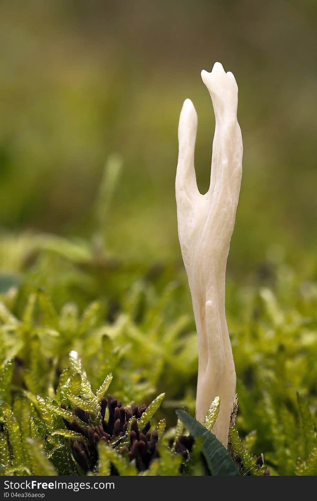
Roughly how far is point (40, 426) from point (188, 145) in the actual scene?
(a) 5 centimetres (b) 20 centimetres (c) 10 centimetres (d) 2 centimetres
(a)
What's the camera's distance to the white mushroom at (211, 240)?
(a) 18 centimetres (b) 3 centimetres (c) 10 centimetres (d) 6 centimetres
(c)
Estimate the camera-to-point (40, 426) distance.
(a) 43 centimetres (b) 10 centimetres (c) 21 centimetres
(b)
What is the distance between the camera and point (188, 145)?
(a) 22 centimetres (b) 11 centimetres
(b)
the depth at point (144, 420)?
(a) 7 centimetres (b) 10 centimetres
(b)
